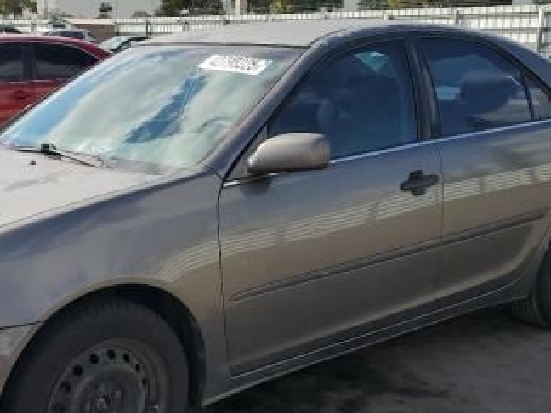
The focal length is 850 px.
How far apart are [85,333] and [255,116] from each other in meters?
1.13

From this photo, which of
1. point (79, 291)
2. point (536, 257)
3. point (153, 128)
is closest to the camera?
point (79, 291)

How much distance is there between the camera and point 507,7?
923 inches

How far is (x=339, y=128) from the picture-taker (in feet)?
11.9

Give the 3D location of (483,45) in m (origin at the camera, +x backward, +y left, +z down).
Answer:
(-4.43, -1.03, -0.80)

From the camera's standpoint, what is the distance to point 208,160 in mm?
3166

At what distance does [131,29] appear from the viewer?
38.1 meters

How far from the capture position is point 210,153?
320cm

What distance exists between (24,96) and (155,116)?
530cm

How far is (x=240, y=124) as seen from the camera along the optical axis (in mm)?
3303

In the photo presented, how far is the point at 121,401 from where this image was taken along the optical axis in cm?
292

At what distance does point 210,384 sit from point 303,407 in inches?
28.3

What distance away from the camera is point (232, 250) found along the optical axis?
3.12 metres

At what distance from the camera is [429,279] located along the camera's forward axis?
3.94 metres

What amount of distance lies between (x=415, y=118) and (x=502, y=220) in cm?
75

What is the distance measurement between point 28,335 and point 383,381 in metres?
2.02

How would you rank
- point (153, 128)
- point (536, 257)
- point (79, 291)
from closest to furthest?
point (79, 291) → point (153, 128) → point (536, 257)

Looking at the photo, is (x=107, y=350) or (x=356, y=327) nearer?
(x=107, y=350)

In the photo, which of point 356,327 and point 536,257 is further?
point 536,257

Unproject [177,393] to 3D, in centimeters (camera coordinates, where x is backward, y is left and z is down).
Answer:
(-307, 36, 69)

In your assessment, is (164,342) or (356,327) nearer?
(164,342)

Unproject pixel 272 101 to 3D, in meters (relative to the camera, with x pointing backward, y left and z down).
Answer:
(-3.39, 0.01, -0.41)

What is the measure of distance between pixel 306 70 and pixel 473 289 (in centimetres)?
146
